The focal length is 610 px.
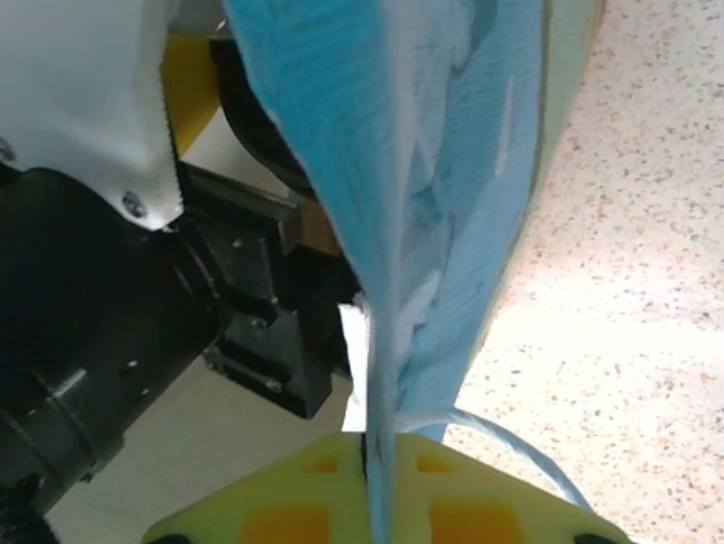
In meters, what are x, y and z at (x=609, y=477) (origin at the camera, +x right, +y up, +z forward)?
(0.140, -0.117, 0.350)

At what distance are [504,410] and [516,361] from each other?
34 millimetres

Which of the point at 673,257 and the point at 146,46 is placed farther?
the point at 673,257

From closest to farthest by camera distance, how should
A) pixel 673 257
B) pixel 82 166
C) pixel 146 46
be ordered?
pixel 146 46 < pixel 82 166 < pixel 673 257

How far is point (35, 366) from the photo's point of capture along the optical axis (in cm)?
10.6

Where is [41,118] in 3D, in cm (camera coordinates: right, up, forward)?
(-6.2, 3.0, 11.8)

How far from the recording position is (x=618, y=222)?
0.982 ft

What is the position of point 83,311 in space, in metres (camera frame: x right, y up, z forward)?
(-0.051, -0.007, 0.113)

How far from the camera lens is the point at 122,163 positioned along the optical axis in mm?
113

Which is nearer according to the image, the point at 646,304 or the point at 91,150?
the point at 91,150

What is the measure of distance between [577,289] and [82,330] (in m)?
0.27

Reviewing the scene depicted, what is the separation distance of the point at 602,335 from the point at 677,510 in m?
0.11

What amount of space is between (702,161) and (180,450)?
411 mm

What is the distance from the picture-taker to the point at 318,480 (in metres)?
0.08

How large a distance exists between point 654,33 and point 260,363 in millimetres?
232

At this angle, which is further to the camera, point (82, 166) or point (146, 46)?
point (82, 166)

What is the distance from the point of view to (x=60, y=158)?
12.3cm

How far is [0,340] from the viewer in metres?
0.10

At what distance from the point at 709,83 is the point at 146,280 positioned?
0.26 metres

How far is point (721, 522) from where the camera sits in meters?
0.33

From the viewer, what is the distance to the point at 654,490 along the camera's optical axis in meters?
0.34

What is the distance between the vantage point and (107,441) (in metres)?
0.12

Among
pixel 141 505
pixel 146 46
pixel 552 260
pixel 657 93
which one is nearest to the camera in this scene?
pixel 146 46
